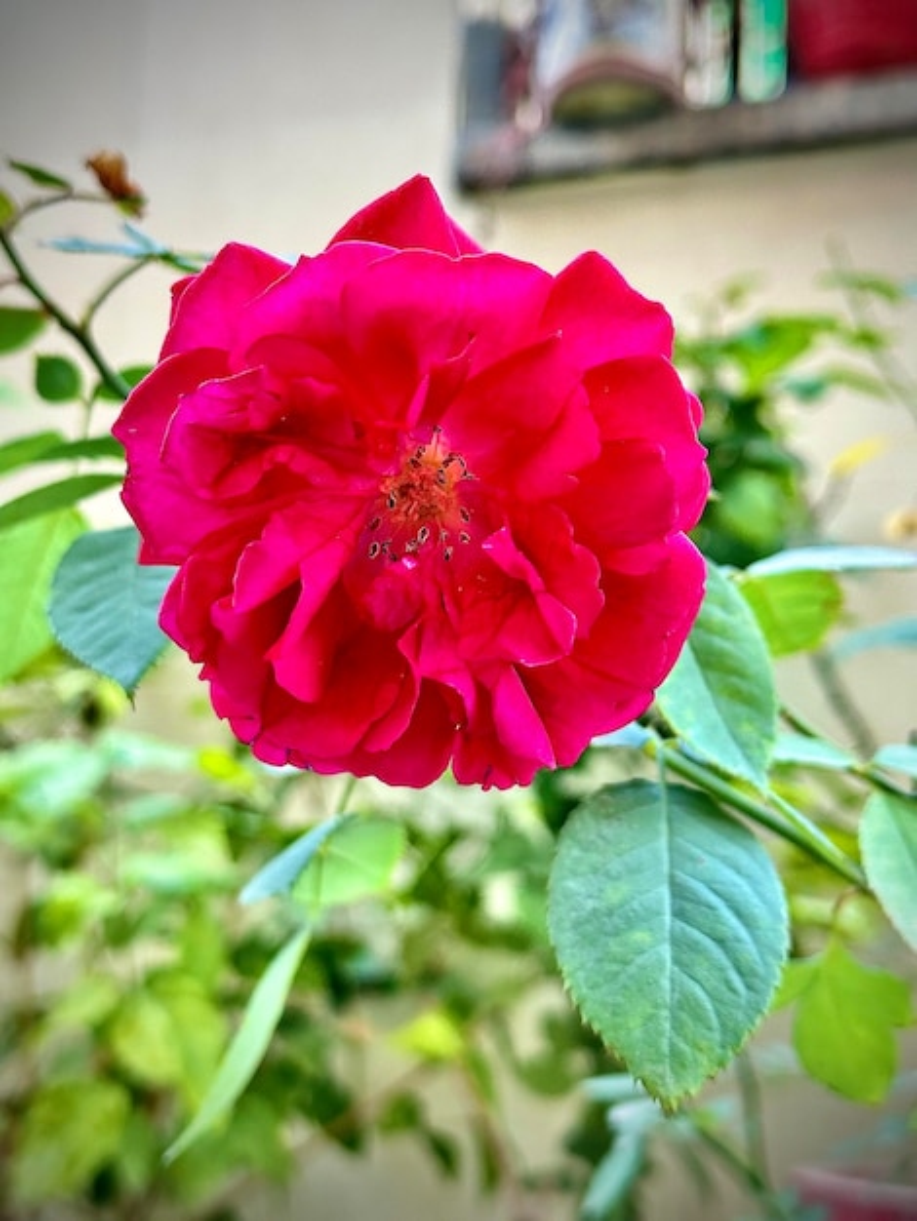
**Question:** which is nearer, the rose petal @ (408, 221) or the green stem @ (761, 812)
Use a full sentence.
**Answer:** Measured from the camera, the closer of the rose petal @ (408, 221) and the green stem @ (761, 812) is the rose petal.

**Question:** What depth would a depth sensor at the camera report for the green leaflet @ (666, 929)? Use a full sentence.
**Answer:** The distance between the camera and the green leaflet @ (666, 929) comes out to 252 mm.

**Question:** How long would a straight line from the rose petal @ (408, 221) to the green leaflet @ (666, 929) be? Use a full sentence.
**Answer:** distance from the rose petal @ (408, 221) to the green leaflet @ (666, 929) is roughly 104 mm

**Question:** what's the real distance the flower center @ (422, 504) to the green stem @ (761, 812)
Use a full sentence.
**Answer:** As the crow flies, the flower center @ (422, 504) to the green stem @ (761, 812) is 78 mm.

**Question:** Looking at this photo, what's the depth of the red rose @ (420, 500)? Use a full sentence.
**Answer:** The image puts the red rose @ (420, 500) at a depth of 255 mm.

